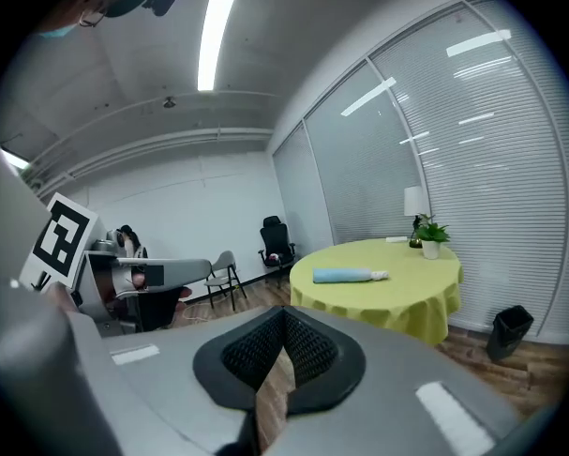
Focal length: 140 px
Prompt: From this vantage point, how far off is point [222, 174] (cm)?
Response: 242.5

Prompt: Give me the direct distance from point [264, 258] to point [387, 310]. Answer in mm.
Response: 2409

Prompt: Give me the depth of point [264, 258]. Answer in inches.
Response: 103.3

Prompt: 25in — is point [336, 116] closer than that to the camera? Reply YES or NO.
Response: NO.

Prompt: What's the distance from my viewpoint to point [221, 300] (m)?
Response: 2.035

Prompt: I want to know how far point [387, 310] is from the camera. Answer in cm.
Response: 34.0

